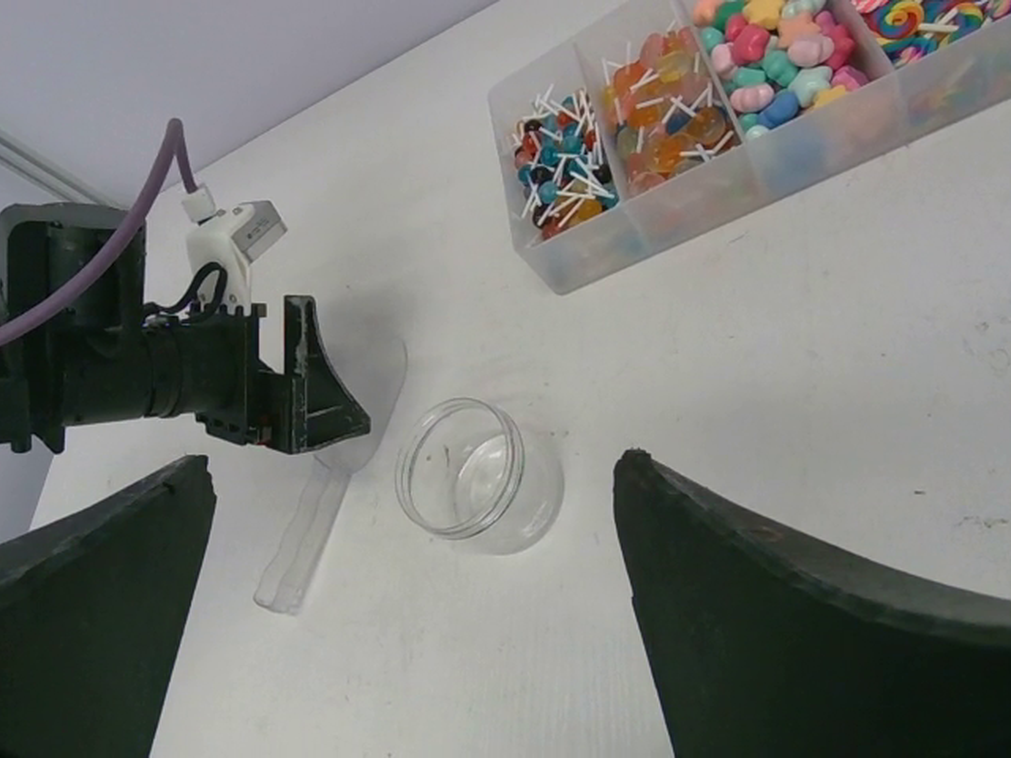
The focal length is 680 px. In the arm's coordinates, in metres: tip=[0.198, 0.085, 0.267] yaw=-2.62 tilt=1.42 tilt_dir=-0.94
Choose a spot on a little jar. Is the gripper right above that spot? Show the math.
Little jar: pixel (477, 466)
Going straight down, the gripper lands at: (727, 628)
Offset right in the image ≈ -0.137 m
Offset up in the image ≈ 0.117 m
Image right, in the arm's axes = (cos(yaw), sin(yaw)) = (cos(-2.62), sin(-2.62)) = (-0.867, -0.498)
Image up, in the arm's axes = (-sin(yaw), cos(yaw)) = (0.498, -0.867)
Move = offset right × image right + offset up × image up = -0.137 × (-0.867, -0.498) + 0.117 × (0.498, -0.867) = (0.177, -0.033) m
New position = tip + move = (0.198, 0.085) + (0.177, -0.033) = (0.375, 0.052) m
Distance to move = √(0.177² + (-0.033)²) = 0.180 m
Lined up (within 0.02 m)? 0.180 ≥ 0.02, so no
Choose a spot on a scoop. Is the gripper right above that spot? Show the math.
Scoop: pixel (372, 363)
Going straight down, the gripper lands at: (727, 628)
Offset right in the image ≈ -0.233 m
Offset up in the image ≈ 0.231 m
Image right, in the arm's axes = (cos(yaw), sin(yaw)) = (cos(-2.62), sin(-2.62)) = (-0.867, -0.498)
Image up, in the arm's axes = (-sin(yaw), cos(yaw)) = (0.498, -0.867)
Move = offset right × image right + offset up × image up = -0.233 × (-0.867, -0.498) + 0.231 × (0.498, -0.867) = (0.317, -0.084) m
New position = tip + move = (0.198, 0.085) + (0.317, -0.084) = (0.515, 0.001) m
Distance to move = √(0.317² + (-0.084)²) = 0.328 m
Lined up (within 0.02 m)? 0.328 ≥ 0.02, so no
